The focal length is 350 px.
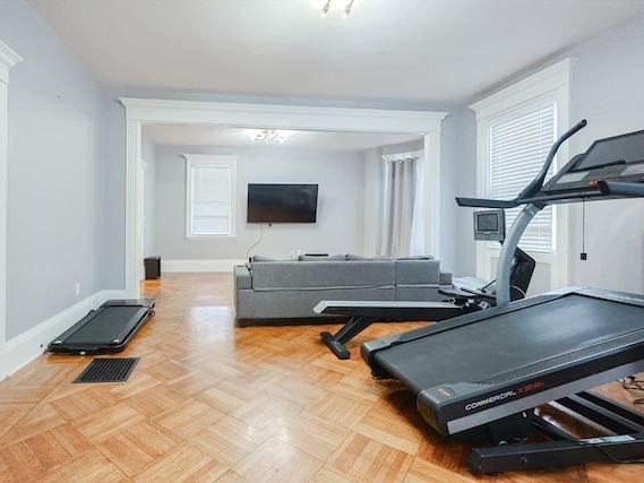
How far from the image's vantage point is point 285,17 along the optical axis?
2.81 meters

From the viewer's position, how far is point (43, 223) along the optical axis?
8.90ft

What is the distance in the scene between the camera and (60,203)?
2994mm

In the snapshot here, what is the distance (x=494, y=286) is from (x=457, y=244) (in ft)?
7.04

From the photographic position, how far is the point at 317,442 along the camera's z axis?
1596mm

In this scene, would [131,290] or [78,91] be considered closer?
[78,91]

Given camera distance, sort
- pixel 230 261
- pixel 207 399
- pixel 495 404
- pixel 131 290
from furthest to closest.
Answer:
pixel 230 261 → pixel 131 290 → pixel 207 399 → pixel 495 404

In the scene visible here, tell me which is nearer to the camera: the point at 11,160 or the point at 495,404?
the point at 495,404

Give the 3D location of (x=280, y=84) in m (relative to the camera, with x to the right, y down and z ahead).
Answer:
(-0.50, -1.85, 4.11)

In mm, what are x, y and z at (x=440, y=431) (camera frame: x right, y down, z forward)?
(477, 767, 1434)

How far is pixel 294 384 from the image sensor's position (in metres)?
2.20

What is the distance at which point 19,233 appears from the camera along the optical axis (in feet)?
7.86

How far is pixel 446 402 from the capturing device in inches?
56.7

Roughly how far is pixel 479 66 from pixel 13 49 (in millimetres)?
4082

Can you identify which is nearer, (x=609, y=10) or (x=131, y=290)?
(x=609, y=10)

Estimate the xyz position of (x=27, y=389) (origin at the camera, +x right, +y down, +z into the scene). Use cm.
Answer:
(-176, 89, 203)

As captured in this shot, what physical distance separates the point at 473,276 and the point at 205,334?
3452mm

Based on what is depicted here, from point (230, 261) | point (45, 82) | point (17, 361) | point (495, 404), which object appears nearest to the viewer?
point (495, 404)

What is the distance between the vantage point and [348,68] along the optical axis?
3.75 meters

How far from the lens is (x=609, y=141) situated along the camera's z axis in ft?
7.06

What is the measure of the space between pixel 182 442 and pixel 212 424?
0.18 metres

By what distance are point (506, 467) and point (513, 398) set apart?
0.26 m

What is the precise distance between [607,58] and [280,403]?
3865mm
